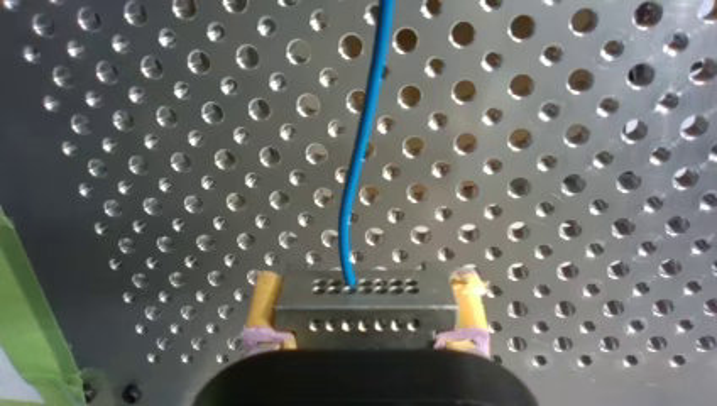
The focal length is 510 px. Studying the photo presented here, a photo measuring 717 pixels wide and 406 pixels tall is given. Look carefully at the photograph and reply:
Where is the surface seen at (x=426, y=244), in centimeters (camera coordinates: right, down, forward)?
(2.9, 1.2, 22.3)

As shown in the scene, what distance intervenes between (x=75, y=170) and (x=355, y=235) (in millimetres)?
129

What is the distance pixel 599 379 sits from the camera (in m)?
0.244

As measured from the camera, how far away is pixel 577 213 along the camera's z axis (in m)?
0.205

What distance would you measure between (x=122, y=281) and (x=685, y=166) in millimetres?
254

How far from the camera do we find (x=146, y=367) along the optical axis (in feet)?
0.926

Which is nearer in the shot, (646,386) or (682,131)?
(682,131)

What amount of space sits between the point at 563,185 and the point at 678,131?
0.043 meters

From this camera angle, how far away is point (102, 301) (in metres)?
0.264

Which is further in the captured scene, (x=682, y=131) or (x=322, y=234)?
(x=322, y=234)

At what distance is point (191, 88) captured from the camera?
0.667ft

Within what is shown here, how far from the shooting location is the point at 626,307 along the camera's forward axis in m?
0.223

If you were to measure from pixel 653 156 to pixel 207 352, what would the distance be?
0.227 metres

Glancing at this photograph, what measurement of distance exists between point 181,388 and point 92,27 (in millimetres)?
190

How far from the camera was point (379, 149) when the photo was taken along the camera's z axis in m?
0.205

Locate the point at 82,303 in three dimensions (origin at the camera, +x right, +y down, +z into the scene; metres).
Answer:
(-0.145, 0.045, 0.266)

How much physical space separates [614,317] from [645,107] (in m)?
0.095

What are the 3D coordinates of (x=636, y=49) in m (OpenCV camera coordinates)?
(0.095, -0.057, 0.175)

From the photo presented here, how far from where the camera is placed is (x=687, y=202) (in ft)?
0.648

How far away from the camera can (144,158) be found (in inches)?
8.71
